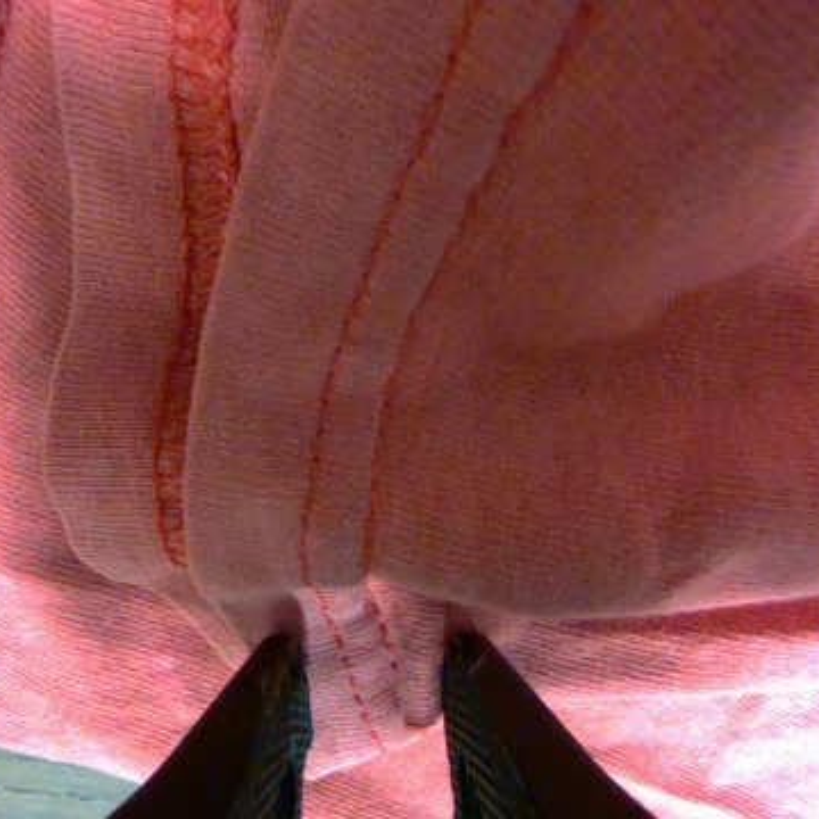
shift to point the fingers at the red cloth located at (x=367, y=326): Left by 0.0 cm, up by 4.6 cm.
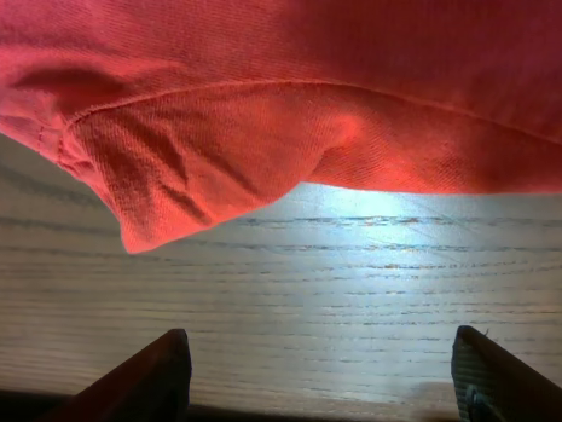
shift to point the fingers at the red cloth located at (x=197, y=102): Left by 3.3 cm, up by 5.5 cm.
